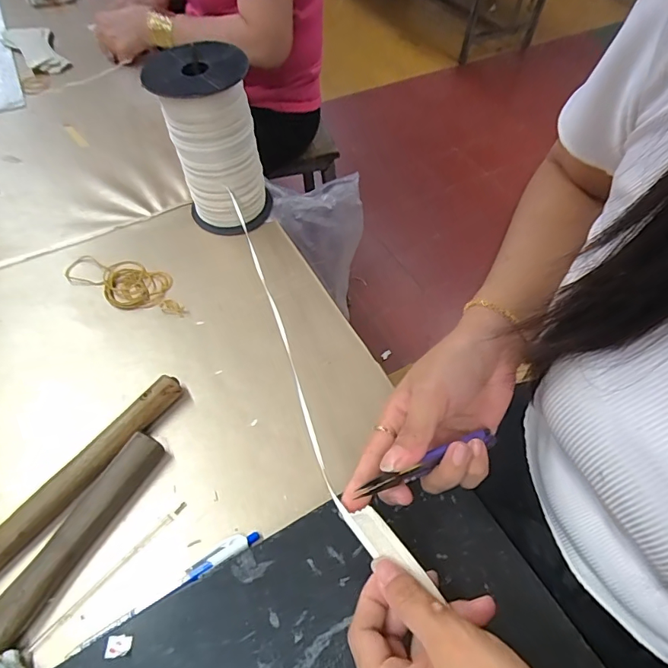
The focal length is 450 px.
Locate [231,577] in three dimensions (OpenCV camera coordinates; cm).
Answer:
(-6.9, 16.5, 30.5)

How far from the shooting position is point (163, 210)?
1.806 feet

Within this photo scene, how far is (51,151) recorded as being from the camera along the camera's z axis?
614 millimetres

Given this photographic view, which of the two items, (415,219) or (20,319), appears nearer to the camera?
(20,319)

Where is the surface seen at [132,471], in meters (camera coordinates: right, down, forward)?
(-0.156, 0.106, 0.349)

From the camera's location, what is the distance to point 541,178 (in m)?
0.391

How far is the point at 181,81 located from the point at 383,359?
3.219 feet

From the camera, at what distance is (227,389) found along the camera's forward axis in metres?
0.412

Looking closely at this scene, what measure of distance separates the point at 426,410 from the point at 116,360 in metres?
0.304

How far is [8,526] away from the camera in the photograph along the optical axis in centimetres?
32.6

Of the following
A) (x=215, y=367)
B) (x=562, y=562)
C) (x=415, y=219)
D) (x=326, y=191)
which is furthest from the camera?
(x=415, y=219)

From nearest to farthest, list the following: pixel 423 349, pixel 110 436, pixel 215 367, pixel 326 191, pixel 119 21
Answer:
pixel 110 436 < pixel 215 367 < pixel 326 191 < pixel 119 21 < pixel 423 349

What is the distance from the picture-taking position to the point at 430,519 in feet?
1.081

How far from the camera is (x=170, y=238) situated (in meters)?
0.518

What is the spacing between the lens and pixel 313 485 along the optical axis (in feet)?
1.196

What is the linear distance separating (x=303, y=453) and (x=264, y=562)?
0.094m

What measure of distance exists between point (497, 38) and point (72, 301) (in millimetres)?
2608

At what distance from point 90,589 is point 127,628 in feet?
0.172

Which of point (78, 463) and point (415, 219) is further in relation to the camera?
point (415, 219)

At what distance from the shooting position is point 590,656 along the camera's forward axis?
0.931 ft

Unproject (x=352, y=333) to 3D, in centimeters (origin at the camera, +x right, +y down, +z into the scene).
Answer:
(1.9, 0.0, 45.9)

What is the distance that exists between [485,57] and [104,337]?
256.2 centimetres

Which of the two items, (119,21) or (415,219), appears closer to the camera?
(119,21)
